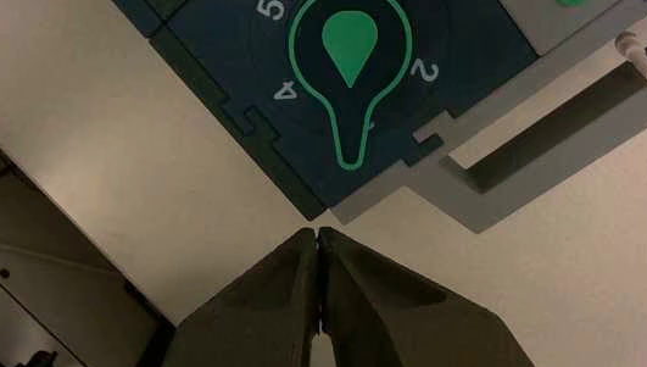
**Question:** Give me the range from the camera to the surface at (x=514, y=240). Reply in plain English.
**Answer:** The distance between the lens and the surface at (x=514, y=240) is 31.6cm.

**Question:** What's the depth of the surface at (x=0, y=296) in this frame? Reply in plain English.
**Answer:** The surface at (x=0, y=296) lies at roughly 44.0cm from the camera.

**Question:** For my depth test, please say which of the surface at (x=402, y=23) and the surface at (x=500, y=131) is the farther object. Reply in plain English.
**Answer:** In terms of distance to the camera, between the surface at (x=402, y=23) and the surface at (x=500, y=131) the larger belongs to the surface at (x=500, y=131).

